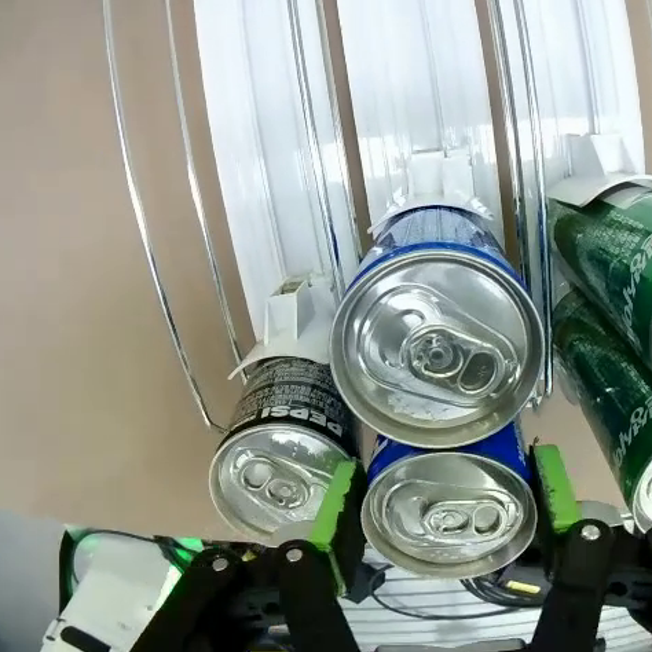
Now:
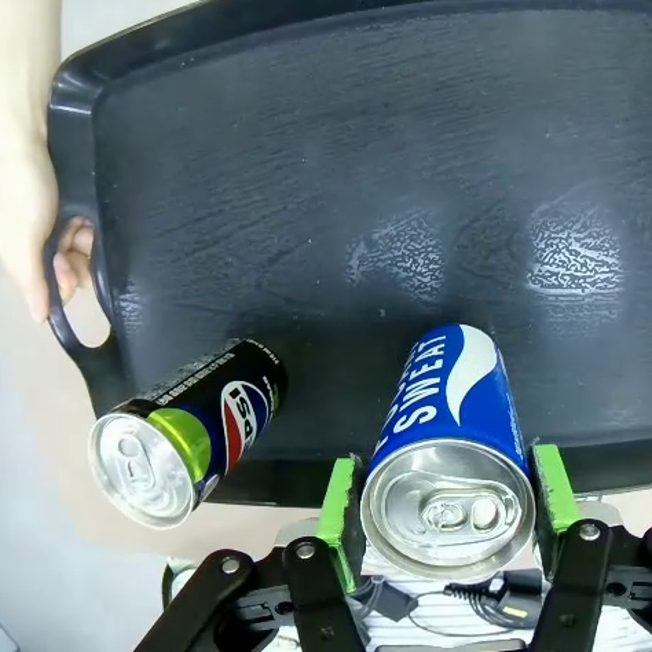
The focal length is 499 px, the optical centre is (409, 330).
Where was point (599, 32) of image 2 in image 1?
out of view
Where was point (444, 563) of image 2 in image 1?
moved
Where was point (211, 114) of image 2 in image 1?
out of view
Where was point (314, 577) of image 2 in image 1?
on the gripper
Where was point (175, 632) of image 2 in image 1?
on the gripper
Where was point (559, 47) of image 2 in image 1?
out of view
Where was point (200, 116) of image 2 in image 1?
out of view
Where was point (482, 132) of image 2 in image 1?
out of view
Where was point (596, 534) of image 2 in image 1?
on the gripper
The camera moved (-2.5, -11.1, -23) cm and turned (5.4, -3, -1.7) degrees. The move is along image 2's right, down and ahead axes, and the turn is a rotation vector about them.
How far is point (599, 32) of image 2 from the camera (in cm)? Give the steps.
Same point in image 1: out of view, so can't triangulate
Depth by eye ≈ 21.8 cm
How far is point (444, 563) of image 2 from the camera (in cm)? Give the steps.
Same point in image 1: it moved, so can't triangulate
Depth by eye ≈ 12.9 cm
